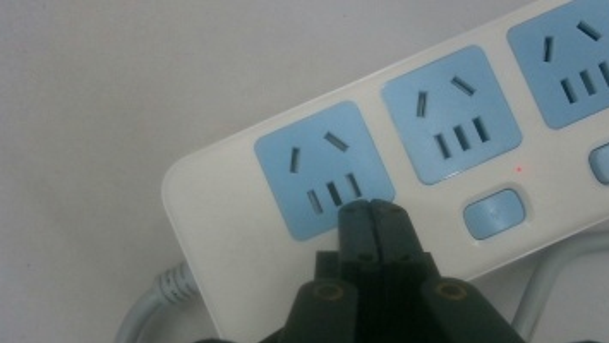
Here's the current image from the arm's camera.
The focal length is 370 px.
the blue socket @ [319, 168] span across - 3 centimetres
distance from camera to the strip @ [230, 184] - 11 centimetres
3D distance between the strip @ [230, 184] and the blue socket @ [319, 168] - 3 centimetres
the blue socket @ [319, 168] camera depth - 11 centimetres
